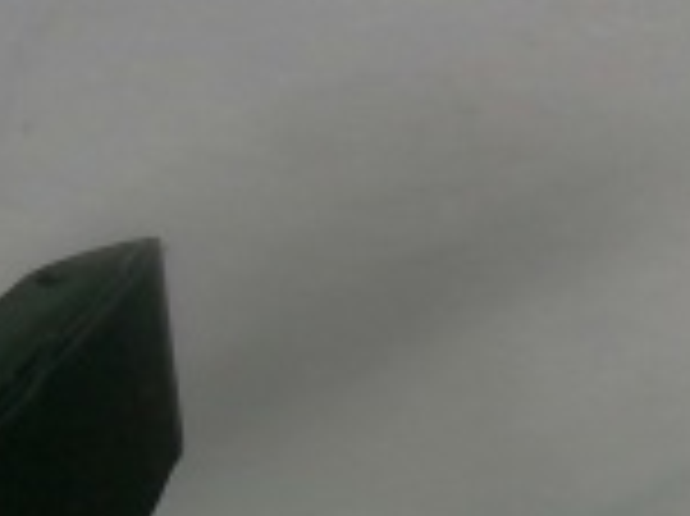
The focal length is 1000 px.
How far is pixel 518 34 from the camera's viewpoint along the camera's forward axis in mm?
145

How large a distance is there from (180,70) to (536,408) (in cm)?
7.5

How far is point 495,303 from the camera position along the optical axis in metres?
0.153

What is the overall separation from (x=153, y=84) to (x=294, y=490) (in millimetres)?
66

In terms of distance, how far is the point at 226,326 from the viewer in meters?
0.154

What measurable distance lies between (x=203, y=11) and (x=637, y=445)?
0.313ft

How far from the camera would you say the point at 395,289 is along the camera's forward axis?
0.500ft

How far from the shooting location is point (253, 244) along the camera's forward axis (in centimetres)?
15.1

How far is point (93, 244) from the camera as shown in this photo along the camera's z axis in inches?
5.95

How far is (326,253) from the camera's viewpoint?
0.151m

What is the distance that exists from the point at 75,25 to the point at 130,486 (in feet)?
0.248

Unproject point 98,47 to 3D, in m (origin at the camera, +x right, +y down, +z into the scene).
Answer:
(-0.034, -0.030, 0.145)

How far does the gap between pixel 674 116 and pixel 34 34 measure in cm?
9.4

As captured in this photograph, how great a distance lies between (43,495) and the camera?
0.077m

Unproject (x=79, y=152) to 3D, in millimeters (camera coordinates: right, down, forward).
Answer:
(-37, -15, 148)

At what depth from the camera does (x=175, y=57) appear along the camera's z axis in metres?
0.145

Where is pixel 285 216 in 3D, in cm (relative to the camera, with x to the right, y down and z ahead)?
(-0.8, -0.6, 15.0)
